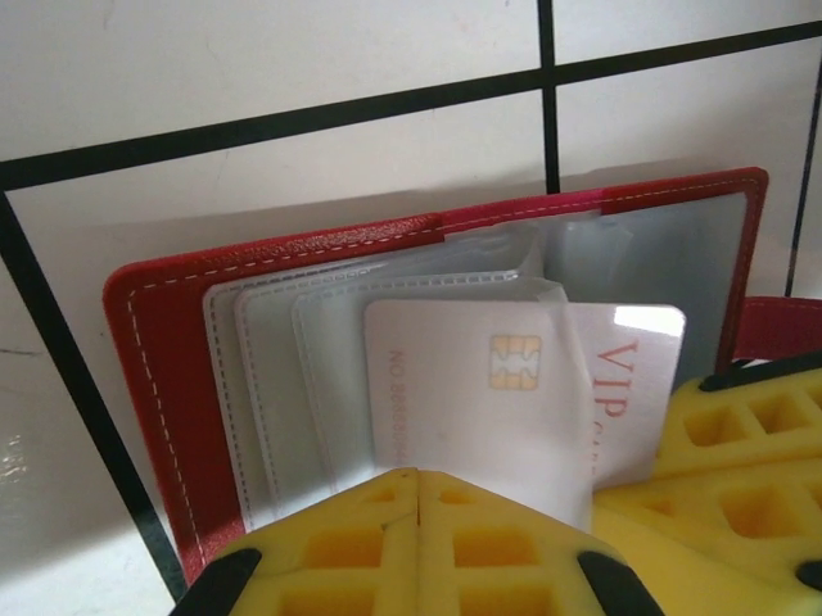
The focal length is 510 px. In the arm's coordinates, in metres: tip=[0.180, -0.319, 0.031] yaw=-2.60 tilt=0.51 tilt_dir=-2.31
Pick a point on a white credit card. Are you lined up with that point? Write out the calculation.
White credit card: at (475, 385)
Going straight down, the gripper lands at: (398, 474)
Error right in the picture: about 0.011 m
Error up in the picture: about 0.022 m
Picture right, in the arm's axes = (cos(yaw), sin(yaw)) = (cos(-2.60), sin(-2.60)) = (-0.857, -0.516)
Picture up, in the arm's axes = (-sin(yaw), cos(yaw)) = (0.516, -0.857)
Move = error right * picture right + error up * picture up = 0.011 * (-0.857, -0.516) + 0.022 * (0.516, -0.857) = (0.002, -0.025) m
Target = tip + move = (0.180, -0.319) + (0.002, -0.025) = (0.182, -0.344) m
Distance to move = sqrt(0.002^2 + (-0.025)^2) = 0.025 m
Lined up (within 0.02 m)? 0.025 >= 0.02, so no
